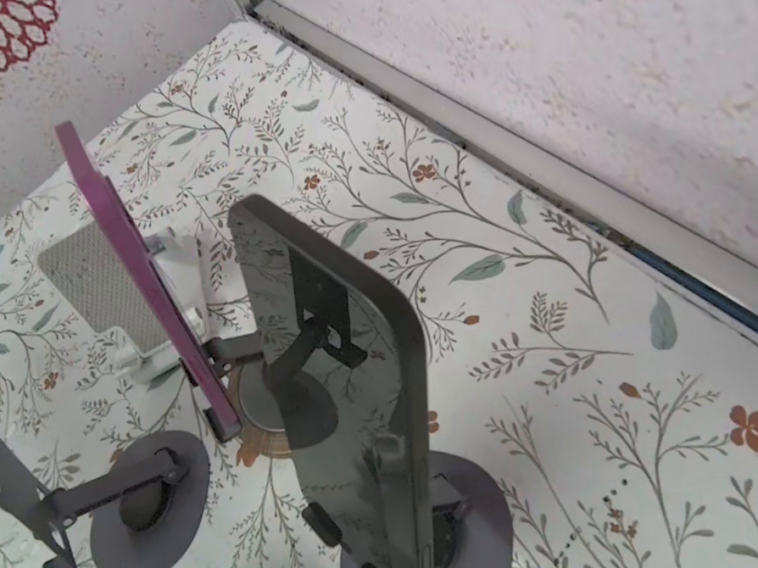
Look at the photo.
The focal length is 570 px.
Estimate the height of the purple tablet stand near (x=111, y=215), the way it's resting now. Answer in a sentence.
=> The purple tablet stand near (x=111, y=215) rises 0.184 metres from the tabletop.
